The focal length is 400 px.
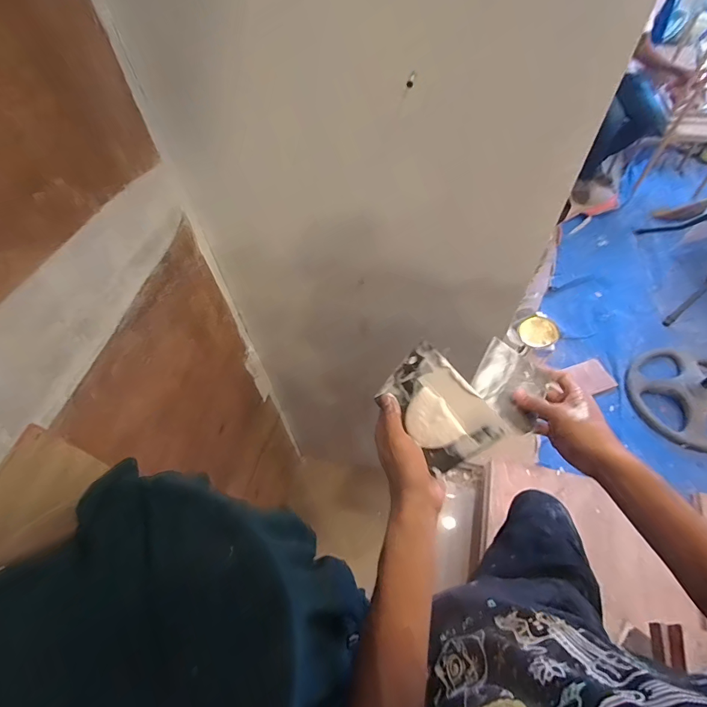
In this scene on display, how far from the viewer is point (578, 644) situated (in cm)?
34.5

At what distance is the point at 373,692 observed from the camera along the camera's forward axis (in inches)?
13.46

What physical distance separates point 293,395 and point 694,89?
2.388 meters

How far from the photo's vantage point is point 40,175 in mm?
393

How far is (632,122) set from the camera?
7.047 ft

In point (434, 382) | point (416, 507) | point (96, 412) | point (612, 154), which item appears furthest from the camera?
point (612, 154)

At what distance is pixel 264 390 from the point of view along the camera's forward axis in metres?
1.059

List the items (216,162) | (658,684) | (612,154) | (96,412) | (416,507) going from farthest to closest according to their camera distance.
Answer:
(612,154) → (216,162) → (96,412) → (416,507) → (658,684)

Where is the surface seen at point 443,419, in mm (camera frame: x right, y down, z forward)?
(94, 68, 412)

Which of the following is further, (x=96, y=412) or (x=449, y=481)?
(x=449, y=481)

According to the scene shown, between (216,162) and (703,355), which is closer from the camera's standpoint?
(216,162)

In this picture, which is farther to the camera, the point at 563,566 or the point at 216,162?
the point at 563,566

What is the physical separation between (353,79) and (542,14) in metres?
0.237

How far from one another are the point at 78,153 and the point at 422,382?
0.448 meters

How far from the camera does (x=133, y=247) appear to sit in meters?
0.526

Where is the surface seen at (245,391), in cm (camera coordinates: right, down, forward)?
(-25.0, 8.8, 91.6)

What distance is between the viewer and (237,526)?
33.2 centimetres

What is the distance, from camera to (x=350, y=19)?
0.500m

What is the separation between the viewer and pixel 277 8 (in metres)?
0.496

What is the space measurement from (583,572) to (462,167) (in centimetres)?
65.7

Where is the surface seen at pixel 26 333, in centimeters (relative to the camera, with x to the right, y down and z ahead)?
(-33.5, -2.1, 40.5)

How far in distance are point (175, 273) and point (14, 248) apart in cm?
24.0

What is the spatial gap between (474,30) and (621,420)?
61.58 inches
